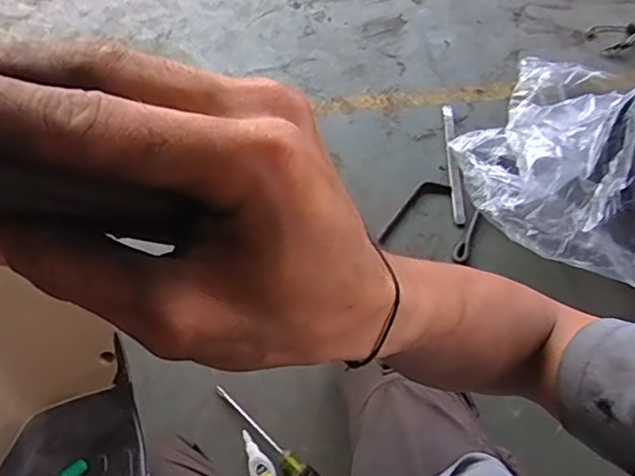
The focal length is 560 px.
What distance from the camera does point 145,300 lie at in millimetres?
147

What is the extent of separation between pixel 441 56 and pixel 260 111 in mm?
1248

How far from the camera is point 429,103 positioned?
48.43 inches

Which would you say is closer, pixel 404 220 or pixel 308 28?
pixel 404 220

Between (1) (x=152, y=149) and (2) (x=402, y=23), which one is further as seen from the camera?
(2) (x=402, y=23)

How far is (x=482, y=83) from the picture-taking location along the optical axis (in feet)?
4.133

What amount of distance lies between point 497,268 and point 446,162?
239mm

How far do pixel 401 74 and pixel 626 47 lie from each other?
1.760 ft

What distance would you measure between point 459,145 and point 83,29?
89.7 cm

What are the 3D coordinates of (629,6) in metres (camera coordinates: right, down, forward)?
(0.772, -0.573, 1.393)

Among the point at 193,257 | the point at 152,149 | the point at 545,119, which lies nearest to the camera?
the point at 152,149

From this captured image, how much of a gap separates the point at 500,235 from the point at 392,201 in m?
0.210

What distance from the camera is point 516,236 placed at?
102.1 centimetres

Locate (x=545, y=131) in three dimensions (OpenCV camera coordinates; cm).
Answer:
(42.8, -20.0, 105.5)

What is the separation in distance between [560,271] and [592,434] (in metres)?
0.739

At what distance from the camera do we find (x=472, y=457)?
0.595 meters

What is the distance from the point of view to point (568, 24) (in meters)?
1.355

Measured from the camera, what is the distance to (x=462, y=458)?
59.3cm

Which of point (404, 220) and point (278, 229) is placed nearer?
point (278, 229)

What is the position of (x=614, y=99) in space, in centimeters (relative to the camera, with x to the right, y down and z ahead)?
(55.1, -25.7, 104.4)

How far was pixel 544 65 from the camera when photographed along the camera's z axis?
4.080 ft

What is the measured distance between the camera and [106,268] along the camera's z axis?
149 millimetres

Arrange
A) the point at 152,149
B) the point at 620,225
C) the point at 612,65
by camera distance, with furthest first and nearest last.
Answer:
the point at 612,65 → the point at 620,225 → the point at 152,149
